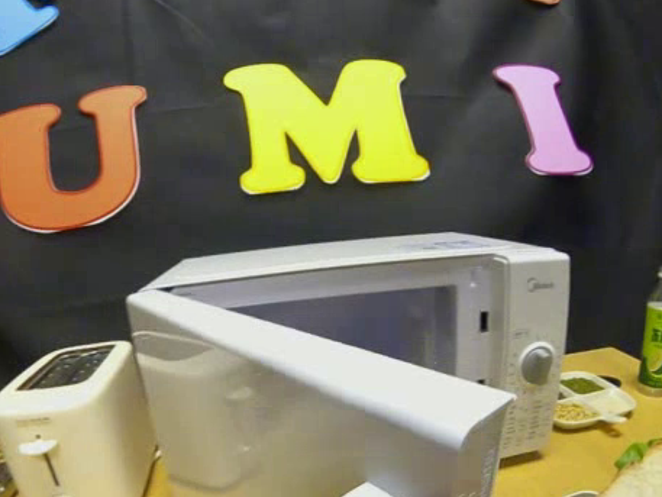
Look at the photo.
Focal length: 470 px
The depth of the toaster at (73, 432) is 316mm.
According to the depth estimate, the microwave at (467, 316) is 436mm from the camera.
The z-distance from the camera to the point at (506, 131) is 876mm.
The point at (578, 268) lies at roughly 872mm from the camera.
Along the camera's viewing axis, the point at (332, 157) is 818mm out.
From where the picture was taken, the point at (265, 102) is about 795mm away.
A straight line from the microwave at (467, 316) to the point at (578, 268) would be 582mm long.
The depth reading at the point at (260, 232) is 776mm.
